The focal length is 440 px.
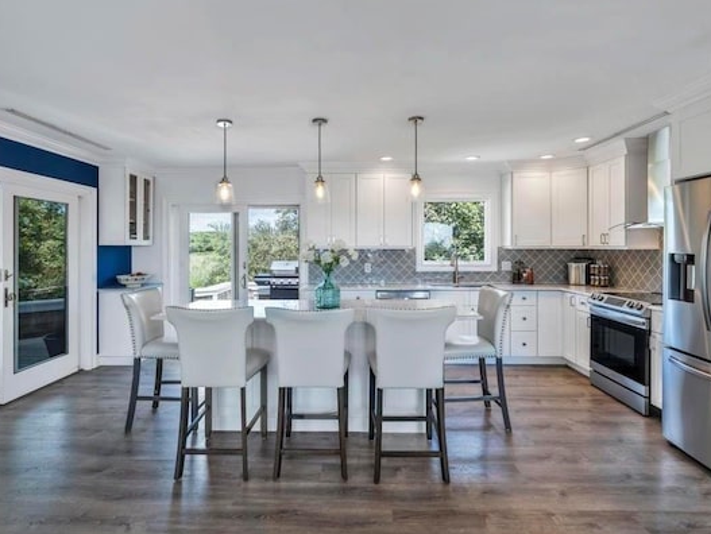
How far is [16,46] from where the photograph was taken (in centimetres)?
219

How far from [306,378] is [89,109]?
102 inches

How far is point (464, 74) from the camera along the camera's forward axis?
2.67m

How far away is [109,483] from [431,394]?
2056mm

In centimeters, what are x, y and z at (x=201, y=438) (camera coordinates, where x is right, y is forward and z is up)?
(-113, 329, -126)

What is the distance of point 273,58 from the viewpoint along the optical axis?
7.84 ft

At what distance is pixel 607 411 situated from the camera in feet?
12.7

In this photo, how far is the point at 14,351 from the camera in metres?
4.01

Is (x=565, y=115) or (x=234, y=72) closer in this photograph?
(x=234, y=72)

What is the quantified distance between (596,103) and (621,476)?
8.27 ft

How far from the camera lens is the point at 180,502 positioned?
8.10 feet

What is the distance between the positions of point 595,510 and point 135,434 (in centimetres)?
302

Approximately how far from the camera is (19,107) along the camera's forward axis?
3.16 meters

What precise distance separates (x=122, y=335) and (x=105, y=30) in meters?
3.89

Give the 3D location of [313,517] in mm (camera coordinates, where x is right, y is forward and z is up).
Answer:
(-221, 2370, -1295)

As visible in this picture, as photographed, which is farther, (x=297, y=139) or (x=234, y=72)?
(x=297, y=139)

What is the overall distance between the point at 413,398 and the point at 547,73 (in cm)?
236

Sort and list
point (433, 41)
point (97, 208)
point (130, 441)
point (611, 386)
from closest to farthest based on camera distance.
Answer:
1. point (433, 41)
2. point (130, 441)
3. point (611, 386)
4. point (97, 208)

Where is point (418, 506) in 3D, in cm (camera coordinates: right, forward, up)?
(34, 248, -129)

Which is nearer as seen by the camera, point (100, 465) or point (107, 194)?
point (100, 465)

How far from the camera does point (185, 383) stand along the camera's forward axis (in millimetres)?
2758

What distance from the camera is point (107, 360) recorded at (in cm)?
511

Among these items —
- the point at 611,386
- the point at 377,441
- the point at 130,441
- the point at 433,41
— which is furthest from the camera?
the point at 611,386
